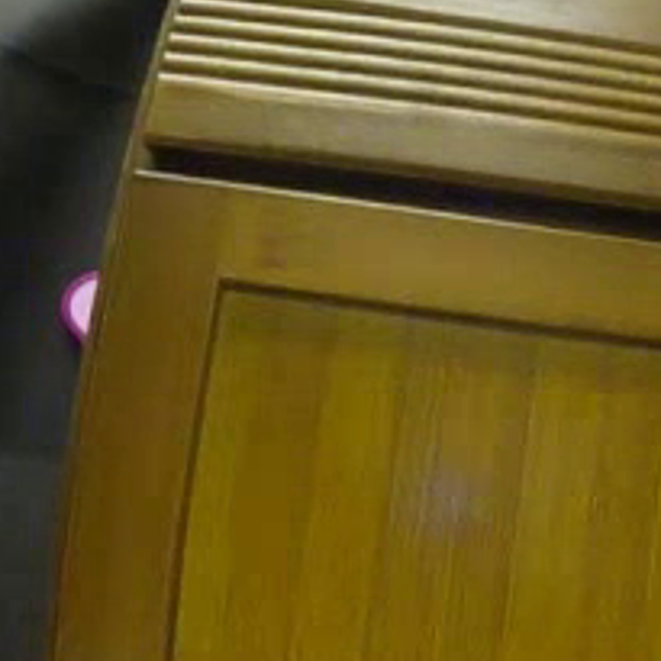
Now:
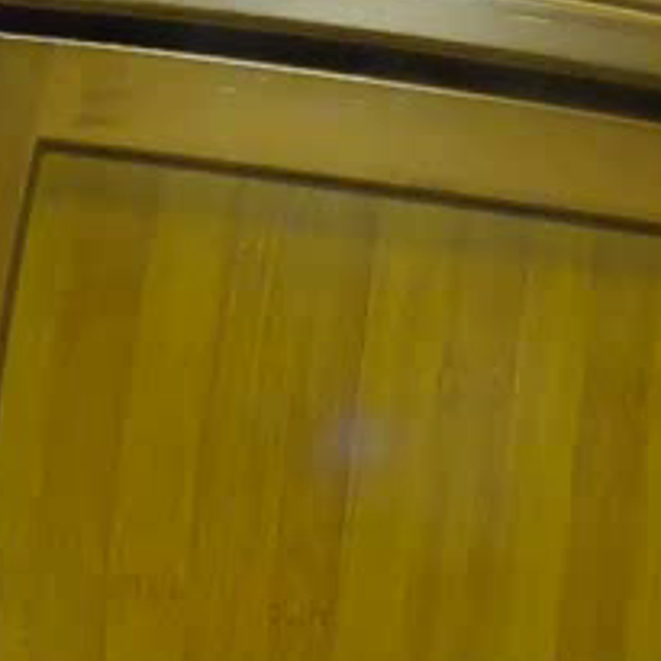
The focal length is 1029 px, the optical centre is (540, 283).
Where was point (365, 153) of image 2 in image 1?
[524, 294]
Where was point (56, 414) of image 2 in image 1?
[242, 529]
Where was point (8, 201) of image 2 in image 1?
[193, 336]
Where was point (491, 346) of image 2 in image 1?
[637, 468]
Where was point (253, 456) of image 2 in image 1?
[422, 567]
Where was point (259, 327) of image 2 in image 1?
[429, 452]
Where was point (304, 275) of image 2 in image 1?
[469, 406]
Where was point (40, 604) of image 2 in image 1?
out of view
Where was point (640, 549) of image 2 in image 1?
out of view
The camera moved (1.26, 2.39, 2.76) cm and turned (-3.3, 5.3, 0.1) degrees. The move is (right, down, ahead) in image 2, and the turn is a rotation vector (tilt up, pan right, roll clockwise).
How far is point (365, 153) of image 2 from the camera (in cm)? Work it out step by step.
Match in image 1: (524, 294)
Lens distortion: too large to triangulate
Estimated depth ~ 24.9 cm
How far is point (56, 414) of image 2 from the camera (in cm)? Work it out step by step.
Match in image 1: (242, 529)
Lens distortion: too large to triangulate
Estimated depth ~ 22.2 cm
